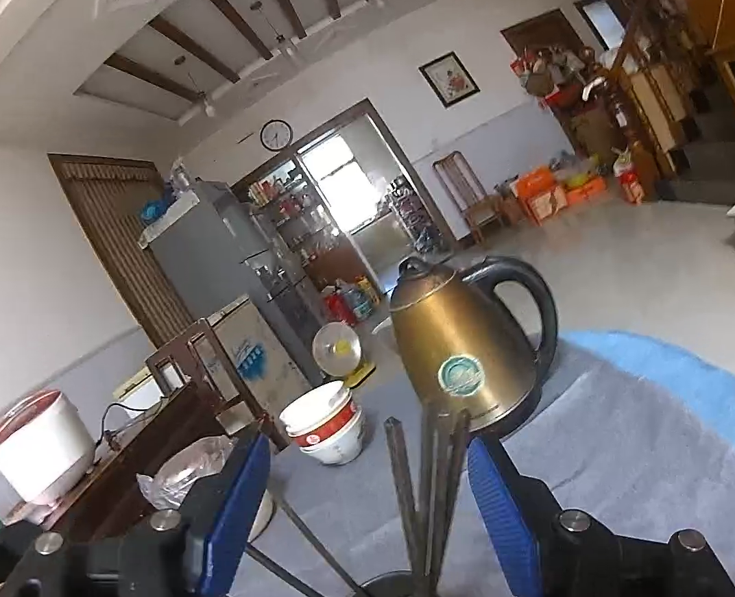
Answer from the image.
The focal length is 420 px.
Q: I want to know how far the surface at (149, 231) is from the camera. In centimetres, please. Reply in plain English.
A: From the lens, the surface at (149, 231) is about 292.5 cm away.
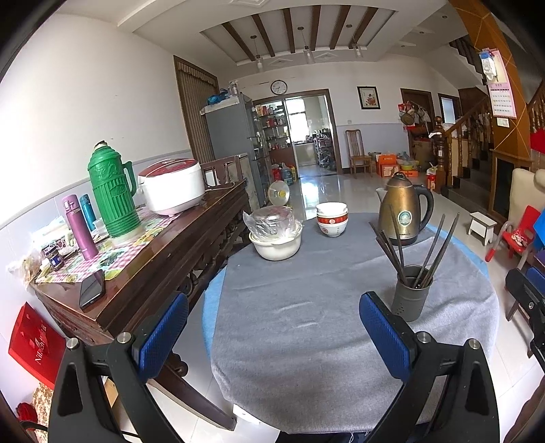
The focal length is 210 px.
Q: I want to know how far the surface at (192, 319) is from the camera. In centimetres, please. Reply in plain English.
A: From the lens, the surface at (192, 319) is about 56.6 cm away.
